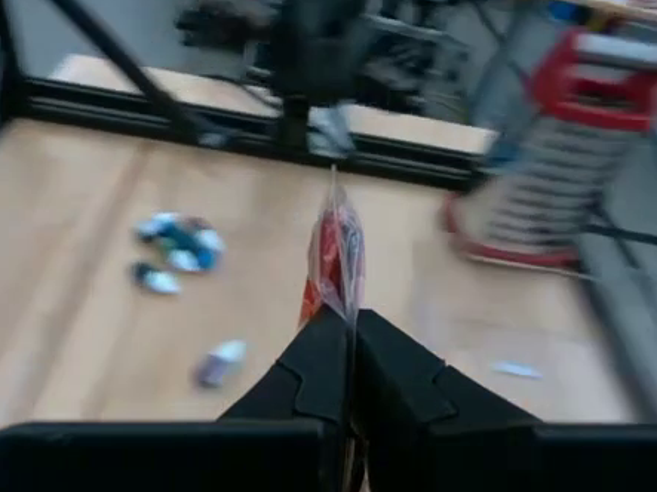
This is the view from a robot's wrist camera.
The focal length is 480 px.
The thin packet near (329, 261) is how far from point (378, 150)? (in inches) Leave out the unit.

23.6

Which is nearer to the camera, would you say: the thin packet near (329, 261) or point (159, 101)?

thin packet near (329, 261)

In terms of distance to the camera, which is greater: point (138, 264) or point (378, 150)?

point (378, 150)

